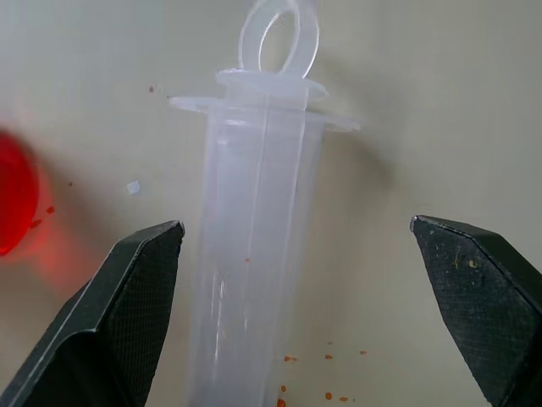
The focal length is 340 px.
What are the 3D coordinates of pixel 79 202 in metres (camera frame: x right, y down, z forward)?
(-0.081, 0.000, 0.148)

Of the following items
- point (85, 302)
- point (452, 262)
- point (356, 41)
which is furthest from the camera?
point (356, 41)

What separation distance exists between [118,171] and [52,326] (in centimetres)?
9.4

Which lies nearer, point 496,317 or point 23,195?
point 496,317

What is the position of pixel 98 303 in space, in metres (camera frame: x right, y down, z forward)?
(-0.030, 0.018, 0.061)

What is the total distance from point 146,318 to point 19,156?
0.379ft

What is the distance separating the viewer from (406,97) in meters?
0.124

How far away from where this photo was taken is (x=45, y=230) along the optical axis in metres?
0.152

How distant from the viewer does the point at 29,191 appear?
14.6cm

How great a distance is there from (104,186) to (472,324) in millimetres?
139

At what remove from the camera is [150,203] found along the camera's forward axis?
14.1cm

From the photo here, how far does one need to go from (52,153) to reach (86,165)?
1.6 cm

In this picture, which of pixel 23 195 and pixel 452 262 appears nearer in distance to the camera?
pixel 452 262

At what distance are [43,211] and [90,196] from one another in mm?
24

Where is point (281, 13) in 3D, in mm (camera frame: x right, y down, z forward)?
(6, -64, 114)

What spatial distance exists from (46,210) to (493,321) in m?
0.167

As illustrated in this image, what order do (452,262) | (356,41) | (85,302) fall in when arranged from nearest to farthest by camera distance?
(85,302) → (452,262) → (356,41)

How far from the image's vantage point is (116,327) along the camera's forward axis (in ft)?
0.199

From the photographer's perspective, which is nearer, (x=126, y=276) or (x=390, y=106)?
(x=126, y=276)

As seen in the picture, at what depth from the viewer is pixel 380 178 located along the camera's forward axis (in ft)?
0.414

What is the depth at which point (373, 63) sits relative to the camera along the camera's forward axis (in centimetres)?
12.2

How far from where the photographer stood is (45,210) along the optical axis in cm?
15.0

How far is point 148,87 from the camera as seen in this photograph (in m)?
0.133
